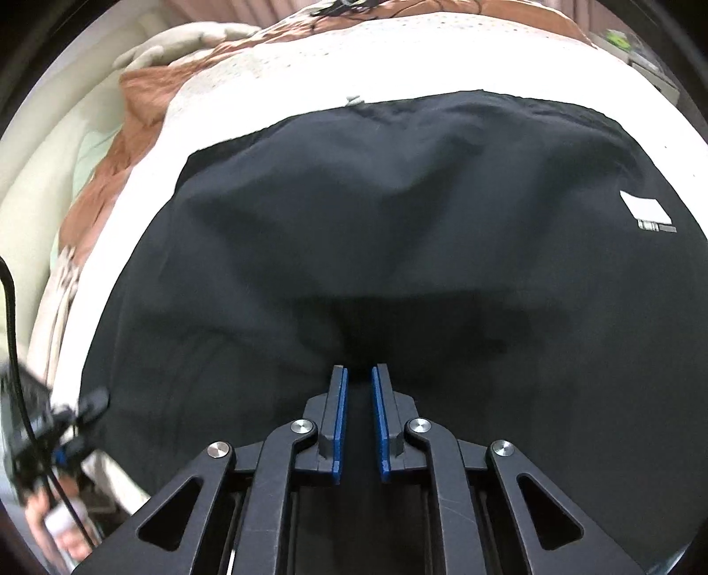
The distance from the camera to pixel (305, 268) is 0.137 meters.
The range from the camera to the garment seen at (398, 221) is 0.131 meters.
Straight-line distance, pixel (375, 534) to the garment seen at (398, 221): 0.147 meters.
